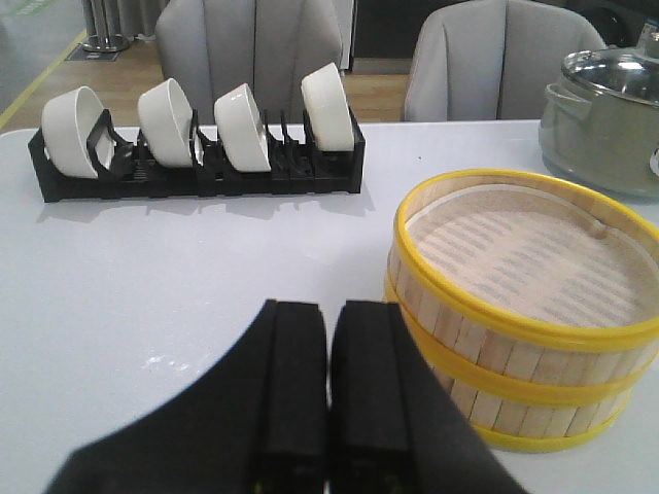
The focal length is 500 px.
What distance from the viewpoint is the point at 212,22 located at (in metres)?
1.41

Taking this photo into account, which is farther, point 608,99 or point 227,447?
point 608,99

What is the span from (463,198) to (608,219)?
127 mm

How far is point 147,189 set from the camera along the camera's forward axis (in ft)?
2.13

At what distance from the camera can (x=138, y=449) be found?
0.06m

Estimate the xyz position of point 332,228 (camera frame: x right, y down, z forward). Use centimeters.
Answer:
(0.2, 0.6, 62.2)

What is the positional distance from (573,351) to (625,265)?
0.496 ft

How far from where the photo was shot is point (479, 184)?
19.55 inches

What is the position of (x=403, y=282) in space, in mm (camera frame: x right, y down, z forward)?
(57, 46, 396)

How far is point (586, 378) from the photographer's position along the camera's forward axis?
0.34 m

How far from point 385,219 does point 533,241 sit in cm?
21.6

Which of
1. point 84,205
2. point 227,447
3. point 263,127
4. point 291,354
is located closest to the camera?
point 227,447

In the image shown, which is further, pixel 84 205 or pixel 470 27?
pixel 470 27

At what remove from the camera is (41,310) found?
0.48m

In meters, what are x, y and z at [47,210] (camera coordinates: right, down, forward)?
(-0.344, -0.017, 0.620)

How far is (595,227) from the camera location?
46.8cm

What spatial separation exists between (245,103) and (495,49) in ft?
2.16

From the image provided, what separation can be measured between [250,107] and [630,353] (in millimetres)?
472

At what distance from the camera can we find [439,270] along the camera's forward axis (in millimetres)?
420

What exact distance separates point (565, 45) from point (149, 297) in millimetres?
963

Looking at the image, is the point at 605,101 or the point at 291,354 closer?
the point at 291,354

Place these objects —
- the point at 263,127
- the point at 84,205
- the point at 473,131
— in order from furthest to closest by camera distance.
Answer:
1. the point at 473,131
2. the point at 263,127
3. the point at 84,205

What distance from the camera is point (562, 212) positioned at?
19.15 inches
